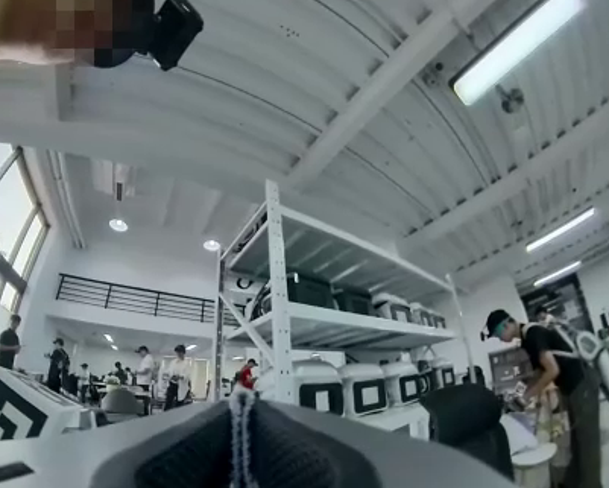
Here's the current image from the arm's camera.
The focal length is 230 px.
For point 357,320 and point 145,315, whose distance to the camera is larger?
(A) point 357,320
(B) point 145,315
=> (B) point 145,315
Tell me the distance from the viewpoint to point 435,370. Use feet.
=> 5 ft
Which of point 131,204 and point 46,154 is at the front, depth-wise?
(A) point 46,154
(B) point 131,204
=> (A) point 46,154
